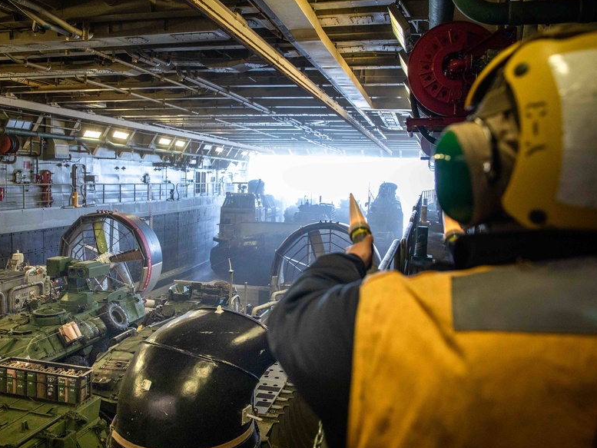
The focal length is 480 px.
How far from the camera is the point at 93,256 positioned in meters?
13.6

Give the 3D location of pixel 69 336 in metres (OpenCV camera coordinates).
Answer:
(-4.24, 2.07, 8.69)

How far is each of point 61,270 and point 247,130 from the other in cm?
1229

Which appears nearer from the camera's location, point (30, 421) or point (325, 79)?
point (30, 421)

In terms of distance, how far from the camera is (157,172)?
902 inches

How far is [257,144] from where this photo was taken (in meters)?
29.5

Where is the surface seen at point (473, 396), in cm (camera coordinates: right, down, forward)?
(35, 35, 98)

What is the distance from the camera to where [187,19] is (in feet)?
20.2

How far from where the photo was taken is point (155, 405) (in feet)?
10.1

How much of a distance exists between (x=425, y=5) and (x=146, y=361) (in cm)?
494

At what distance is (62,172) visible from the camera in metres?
16.3

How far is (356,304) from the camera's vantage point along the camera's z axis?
3.81ft

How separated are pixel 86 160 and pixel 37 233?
14.2ft

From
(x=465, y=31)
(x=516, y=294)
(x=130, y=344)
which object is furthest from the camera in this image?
(x=130, y=344)

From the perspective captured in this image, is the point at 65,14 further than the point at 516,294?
Yes

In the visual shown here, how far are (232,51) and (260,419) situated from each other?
6203 mm

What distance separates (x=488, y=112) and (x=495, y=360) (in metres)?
0.62

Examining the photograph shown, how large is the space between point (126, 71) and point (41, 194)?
28.4 ft

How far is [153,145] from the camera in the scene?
21030 millimetres

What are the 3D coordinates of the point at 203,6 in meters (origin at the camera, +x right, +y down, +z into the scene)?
(-0.91, -2.07, 4.47)

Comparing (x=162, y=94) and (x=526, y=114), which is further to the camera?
(x=162, y=94)

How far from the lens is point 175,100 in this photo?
13009 mm

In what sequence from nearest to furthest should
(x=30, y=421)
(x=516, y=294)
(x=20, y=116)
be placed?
(x=516, y=294) → (x=30, y=421) → (x=20, y=116)
